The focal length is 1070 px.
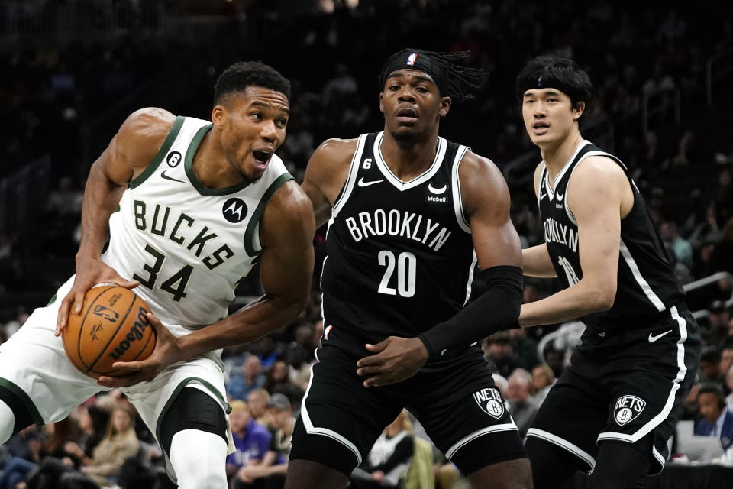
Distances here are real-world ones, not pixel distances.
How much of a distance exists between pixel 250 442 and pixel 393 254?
500 cm

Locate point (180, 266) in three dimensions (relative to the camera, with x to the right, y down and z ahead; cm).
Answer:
(-80, 9, 461)

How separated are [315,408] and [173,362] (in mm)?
628

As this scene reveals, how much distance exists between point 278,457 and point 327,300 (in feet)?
14.7

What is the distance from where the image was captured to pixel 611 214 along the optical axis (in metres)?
4.61

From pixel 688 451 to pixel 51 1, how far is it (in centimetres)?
1980

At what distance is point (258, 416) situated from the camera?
31.9 feet

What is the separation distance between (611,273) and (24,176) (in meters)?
15.6

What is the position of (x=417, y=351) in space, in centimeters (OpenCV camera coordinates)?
(20, 41, 414)

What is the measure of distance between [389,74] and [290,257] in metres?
0.92

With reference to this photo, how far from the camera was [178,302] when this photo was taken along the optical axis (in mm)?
4699

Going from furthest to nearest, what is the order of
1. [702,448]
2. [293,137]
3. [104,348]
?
[293,137] > [702,448] > [104,348]

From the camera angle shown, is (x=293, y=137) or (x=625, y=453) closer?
(x=625, y=453)

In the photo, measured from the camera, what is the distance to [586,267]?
15.0ft

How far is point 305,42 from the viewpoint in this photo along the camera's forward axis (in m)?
21.2

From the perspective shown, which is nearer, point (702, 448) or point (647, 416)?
point (647, 416)

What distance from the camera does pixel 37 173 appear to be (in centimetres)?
1859

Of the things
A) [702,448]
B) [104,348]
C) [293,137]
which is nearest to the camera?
[104,348]

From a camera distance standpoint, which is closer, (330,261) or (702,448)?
(330,261)

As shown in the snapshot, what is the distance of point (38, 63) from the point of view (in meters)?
22.3

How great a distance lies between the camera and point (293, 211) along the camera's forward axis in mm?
4543

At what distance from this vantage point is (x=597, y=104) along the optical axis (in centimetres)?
1562

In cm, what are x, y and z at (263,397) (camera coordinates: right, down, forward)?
(-94, 140, 972)
